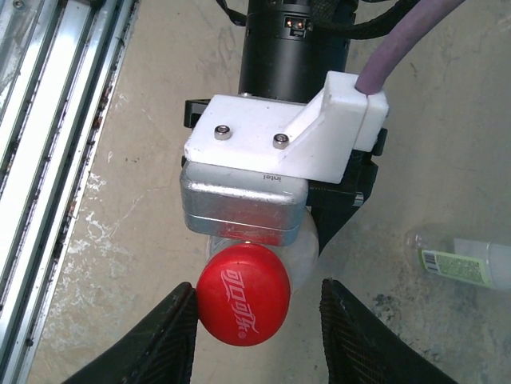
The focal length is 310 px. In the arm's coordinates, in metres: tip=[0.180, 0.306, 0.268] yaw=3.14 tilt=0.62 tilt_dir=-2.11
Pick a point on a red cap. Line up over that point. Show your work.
Red cap: pixel (243, 288)
Where the gripper would land: (260, 297)
Error right in the image: about -0.006 m
Error up in the image: about 0.003 m
Image right, in the arm's axes = (cos(yaw), sin(yaw)) = (cos(3.14), sin(3.14)) = (-1.000, 0.002)
Image up, in the arm's axes = (-sin(yaw), cos(yaw)) = (-0.002, -1.000)
Move = error right * image right + error up * image up = -0.006 * (-1.000, 0.002) + 0.003 * (-0.002, -1.000) = (0.006, -0.003) m
Target = tip + move = (0.180, 0.306) + (0.006, -0.003) = (0.186, 0.303) m
Length of the move = sqrt(0.006^2 + (-0.003)^2) = 0.007 m
Lined up before moving (within 0.02 m)? 0.007 < 0.02, so yes
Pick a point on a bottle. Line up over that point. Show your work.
Bottle: pixel (480, 263)
Where the gripper would land: (260, 297)
Error right in the image: about 0.296 m
Error up in the image: about -0.039 m (measured parallel to the ground, though from here the point appears above the landing spot)
Image right, in the arm's axes = (cos(yaw), sin(yaw)) = (cos(3.14), sin(3.14)) = (-1.000, 0.002)
Image up, in the arm's axes = (-sin(yaw), cos(yaw)) = (-0.002, -1.000)
Move = error right * image right + error up * image up = 0.296 * (-1.000, 0.002) + (-0.039) * (-0.002, -1.000) = (-0.296, 0.040) m
Target = tip + move = (0.180, 0.306) + (-0.296, 0.040) = (-0.116, 0.346) m
Length of the move = sqrt((-0.296)^2 + 0.040^2) = 0.299 m
Lined up before moving (within 0.02 m)? 0.299 >= 0.02, so no
